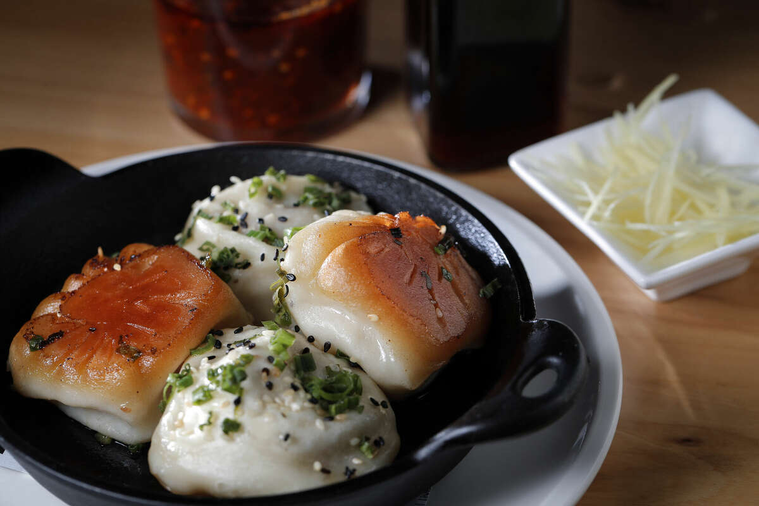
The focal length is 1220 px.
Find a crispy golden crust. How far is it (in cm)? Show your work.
Pixel: (120, 331)
Edges: (15, 385), (217, 278)
Span in the image = √((217 − 15)² + (385 − 278)²) = 229 px
True span ≈ 6.2 cm
Depth = focal length × true span / span in the image = 1220 × 6.2 / 229 = 33.0 cm
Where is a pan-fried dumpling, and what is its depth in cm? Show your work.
Pixel: (269, 418)
Edges: (157, 427), (391, 411)
Span in the image = √((391 − 157)² + (427 − 411)²) = 235 px
True span ≈ 6.0 cm
Depth = focal length × true span / span in the image = 1220 × 6.0 / 235 = 31.1 cm
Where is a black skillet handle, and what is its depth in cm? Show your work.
Pixel: (511, 388)
Edges: (415, 459), (579, 342)
Span in the image = √((579 − 415)² + (459 − 342)²) = 201 px
True span ≈ 4.9 cm
Depth = focal length × true span / span in the image = 1220 × 4.9 / 201 = 29.7 cm
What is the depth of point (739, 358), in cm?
39.7
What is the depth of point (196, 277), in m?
0.341
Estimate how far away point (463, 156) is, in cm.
48.9
